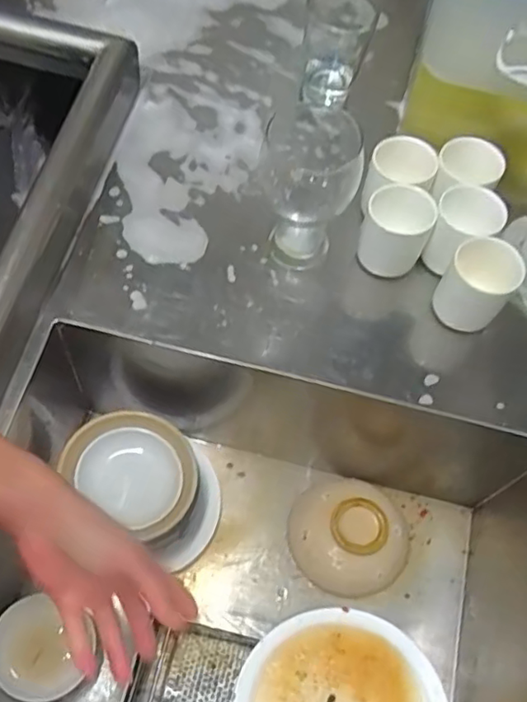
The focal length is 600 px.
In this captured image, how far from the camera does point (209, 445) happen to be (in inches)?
29.37

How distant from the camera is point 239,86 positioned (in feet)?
2.587

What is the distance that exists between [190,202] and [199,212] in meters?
0.018

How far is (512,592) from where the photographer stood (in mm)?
628

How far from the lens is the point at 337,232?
0.651 m

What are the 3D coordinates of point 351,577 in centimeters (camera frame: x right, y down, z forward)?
(10.2, 26.5, 65.9)

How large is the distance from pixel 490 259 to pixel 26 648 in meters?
0.592

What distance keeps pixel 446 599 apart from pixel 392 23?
72.2cm

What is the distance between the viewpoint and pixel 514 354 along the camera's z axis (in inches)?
24.65

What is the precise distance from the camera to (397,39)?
86.2cm

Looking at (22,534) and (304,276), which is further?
(304,276)

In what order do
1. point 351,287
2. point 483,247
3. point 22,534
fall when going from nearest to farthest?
point 22,534
point 483,247
point 351,287

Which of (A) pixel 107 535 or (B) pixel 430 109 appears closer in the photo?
(A) pixel 107 535

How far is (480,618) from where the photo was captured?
0.640 metres

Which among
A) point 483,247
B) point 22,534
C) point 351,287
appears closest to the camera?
point 22,534

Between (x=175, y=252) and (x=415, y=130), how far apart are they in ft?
0.943

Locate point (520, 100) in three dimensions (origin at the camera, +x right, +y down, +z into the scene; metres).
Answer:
(0.239, -0.222, 0.636)

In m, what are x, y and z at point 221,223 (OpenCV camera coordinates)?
(-0.047, -0.127, 0.679)

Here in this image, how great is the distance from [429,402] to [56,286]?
38.4cm

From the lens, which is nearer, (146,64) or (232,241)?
(232,241)

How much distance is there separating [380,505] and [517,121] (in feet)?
1.351

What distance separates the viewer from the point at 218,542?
0.686 metres

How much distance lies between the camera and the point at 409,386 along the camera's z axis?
58.7cm
